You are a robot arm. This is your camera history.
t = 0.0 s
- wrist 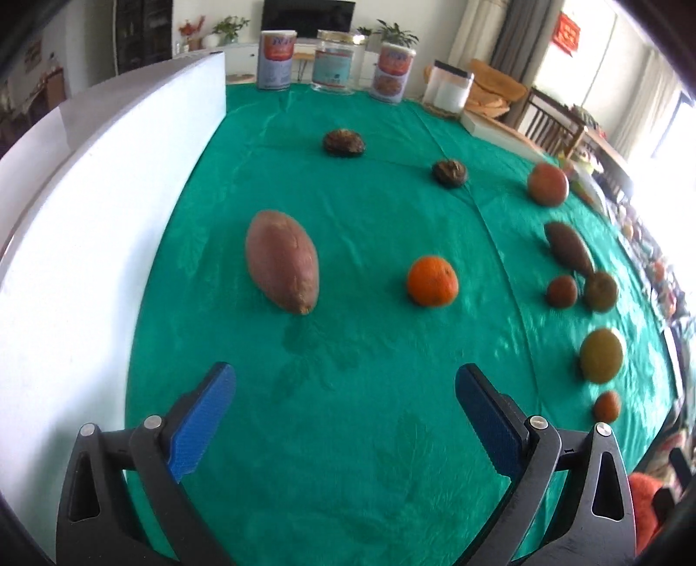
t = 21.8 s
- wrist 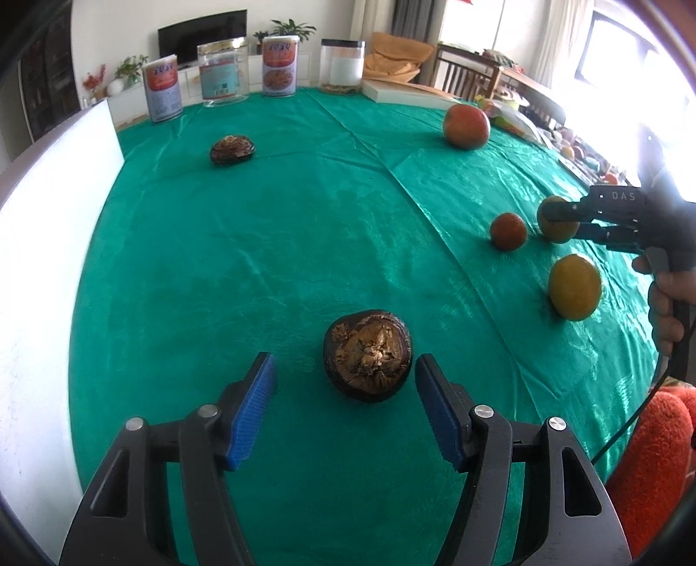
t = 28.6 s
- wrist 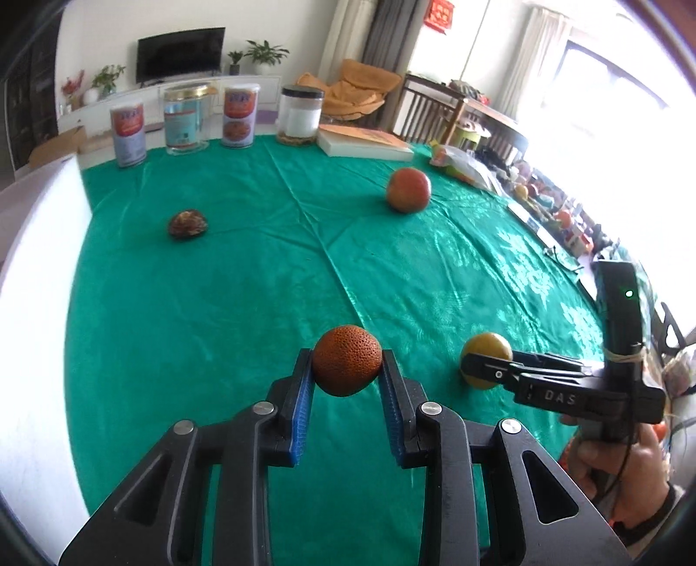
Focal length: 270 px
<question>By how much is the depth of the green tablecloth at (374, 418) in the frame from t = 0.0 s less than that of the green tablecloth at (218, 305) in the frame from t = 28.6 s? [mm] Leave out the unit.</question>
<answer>88</answer>
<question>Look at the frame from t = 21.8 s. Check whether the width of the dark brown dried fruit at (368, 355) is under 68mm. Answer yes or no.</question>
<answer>yes</answer>
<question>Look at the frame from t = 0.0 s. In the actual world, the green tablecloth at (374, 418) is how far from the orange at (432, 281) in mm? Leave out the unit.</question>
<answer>84</answer>
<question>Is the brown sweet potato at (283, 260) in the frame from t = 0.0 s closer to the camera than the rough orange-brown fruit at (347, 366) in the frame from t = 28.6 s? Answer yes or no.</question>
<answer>no</answer>
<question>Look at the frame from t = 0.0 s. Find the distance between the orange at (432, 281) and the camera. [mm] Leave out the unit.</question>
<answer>153</answer>
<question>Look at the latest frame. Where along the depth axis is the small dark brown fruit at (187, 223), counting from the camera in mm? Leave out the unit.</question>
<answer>241</answer>
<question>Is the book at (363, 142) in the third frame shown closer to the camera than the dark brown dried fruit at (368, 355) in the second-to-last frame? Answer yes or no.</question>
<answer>no</answer>
